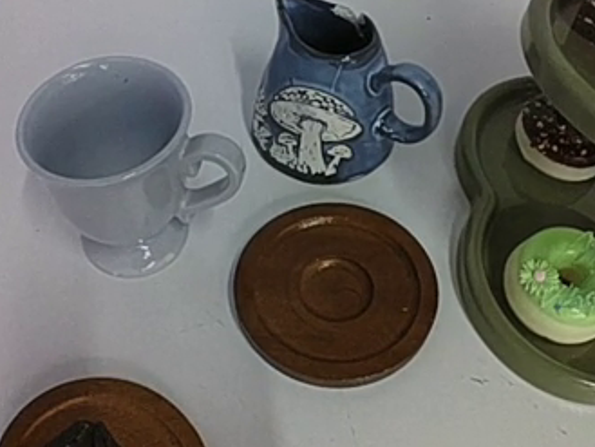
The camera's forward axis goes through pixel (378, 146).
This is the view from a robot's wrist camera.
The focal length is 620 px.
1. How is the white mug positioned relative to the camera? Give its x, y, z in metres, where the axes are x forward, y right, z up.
(0.310, -0.147, 0.004)
